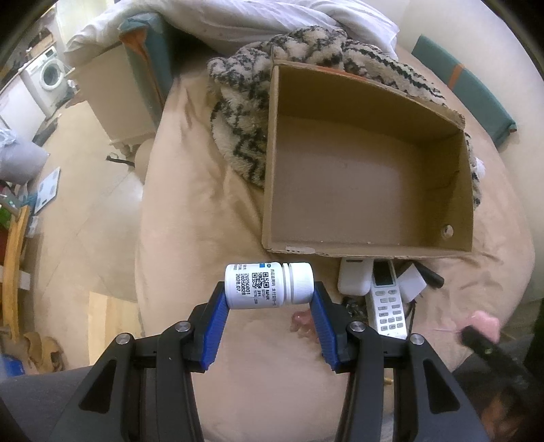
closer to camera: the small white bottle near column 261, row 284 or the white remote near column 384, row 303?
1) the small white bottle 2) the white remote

1)

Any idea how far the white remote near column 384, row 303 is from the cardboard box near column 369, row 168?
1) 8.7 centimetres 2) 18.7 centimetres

2)

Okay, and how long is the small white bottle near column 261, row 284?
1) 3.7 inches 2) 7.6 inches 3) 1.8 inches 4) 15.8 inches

3)

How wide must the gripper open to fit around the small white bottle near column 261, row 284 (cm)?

2.4 centimetres

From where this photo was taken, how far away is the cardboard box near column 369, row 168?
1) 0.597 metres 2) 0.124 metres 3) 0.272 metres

3)

